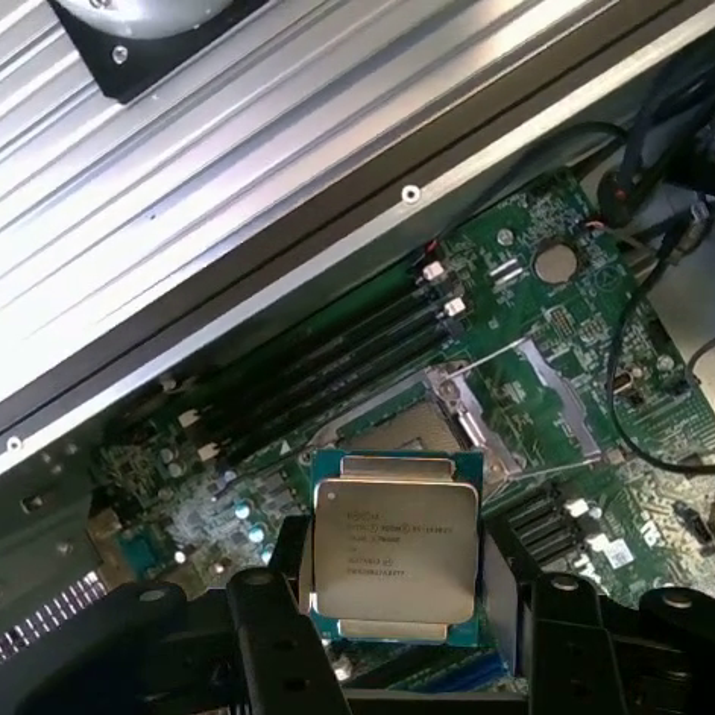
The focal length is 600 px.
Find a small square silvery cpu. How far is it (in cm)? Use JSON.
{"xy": [398, 538], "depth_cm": 13.8}
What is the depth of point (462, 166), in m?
0.156
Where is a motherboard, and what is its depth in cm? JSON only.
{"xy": [468, 348], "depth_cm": 30.7}
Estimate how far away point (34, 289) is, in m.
0.363
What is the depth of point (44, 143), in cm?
35.8
